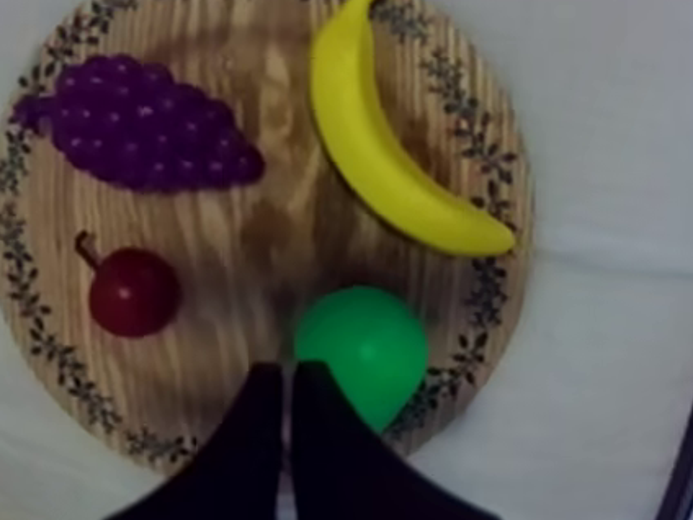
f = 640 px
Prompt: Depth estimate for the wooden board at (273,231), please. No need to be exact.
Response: roughly 37 cm

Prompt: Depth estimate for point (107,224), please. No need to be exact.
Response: roughly 37 cm

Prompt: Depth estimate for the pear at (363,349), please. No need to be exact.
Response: roughly 31 cm

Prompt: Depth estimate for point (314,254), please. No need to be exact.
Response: roughly 37 cm

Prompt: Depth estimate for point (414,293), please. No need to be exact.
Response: roughly 36 cm

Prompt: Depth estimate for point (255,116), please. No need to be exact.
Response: roughly 36 cm

